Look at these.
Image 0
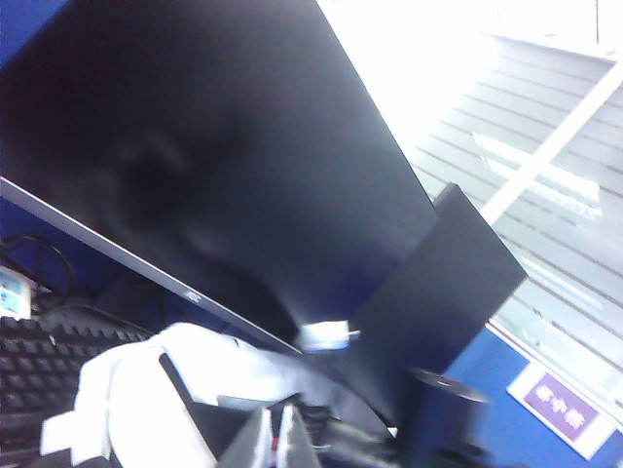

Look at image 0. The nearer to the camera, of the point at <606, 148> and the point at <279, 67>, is the point at <279, 67>.
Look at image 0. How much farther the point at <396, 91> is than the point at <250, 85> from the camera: 95.9 cm.
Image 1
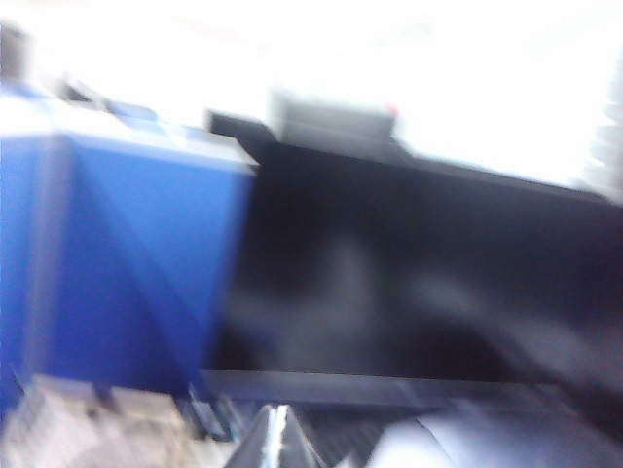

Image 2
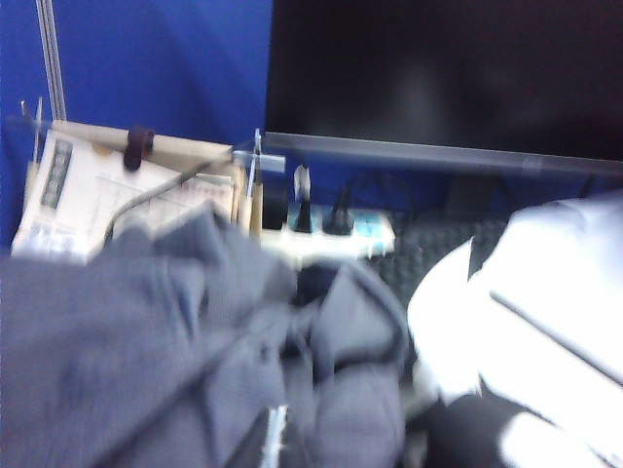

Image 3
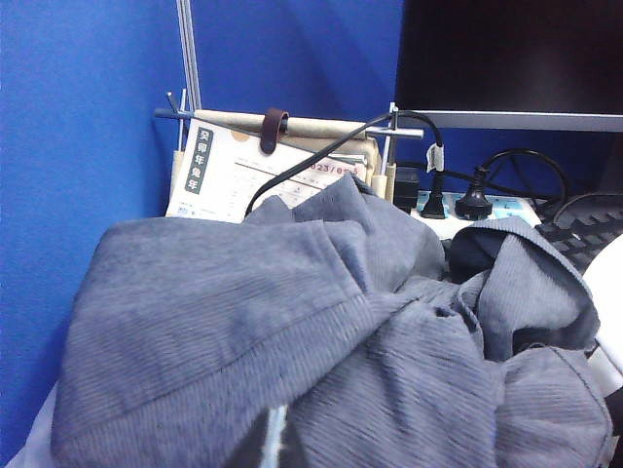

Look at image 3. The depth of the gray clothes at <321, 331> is 15.2 cm.
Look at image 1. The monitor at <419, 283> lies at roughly 62.7 cm from the camera.
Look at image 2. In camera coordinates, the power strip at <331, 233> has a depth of 52.9 cm.
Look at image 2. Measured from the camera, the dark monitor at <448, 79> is 45.8 cm away.
